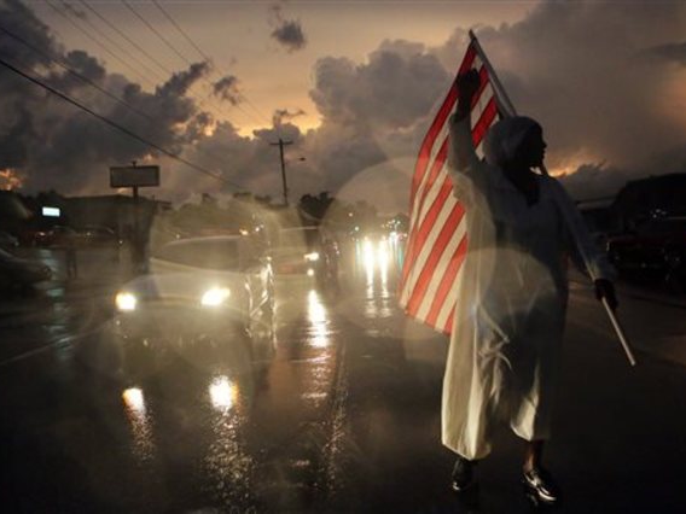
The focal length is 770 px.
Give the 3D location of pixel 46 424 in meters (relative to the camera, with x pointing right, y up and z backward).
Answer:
(-2.62, -1.48, -6.76)

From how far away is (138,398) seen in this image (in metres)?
7.70

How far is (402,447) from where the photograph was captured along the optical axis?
5.57 meters

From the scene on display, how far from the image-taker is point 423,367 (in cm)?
892

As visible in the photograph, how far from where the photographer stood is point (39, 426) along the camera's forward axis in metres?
6.68

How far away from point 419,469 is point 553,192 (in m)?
2.03

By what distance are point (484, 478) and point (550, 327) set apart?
122 cm

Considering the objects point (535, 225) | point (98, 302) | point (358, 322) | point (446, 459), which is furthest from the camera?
point (98, 302)

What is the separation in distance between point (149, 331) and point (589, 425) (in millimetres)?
5640

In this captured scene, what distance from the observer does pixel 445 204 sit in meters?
5.63

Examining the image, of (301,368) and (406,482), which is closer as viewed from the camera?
(406,482)

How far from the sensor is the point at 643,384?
296 inches

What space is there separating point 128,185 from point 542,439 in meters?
39.7

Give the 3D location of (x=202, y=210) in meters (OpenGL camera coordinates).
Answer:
(-14.17, 4.68, -77.24)

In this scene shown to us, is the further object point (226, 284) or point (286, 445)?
point (226, 284)

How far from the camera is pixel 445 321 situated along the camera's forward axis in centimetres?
534

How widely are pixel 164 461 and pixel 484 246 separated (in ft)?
9.23

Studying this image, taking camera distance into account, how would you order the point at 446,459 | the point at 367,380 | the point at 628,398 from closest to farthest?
the point at 446,459, the point at 628,398, the point at 367,380

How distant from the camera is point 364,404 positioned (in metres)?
7.03

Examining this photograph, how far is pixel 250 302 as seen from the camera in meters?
10.6

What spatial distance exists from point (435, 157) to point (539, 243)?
183 cm

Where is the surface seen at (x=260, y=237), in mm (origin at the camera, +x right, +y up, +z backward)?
(-1562, 376, -14486)

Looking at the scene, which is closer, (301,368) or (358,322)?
(301,368)
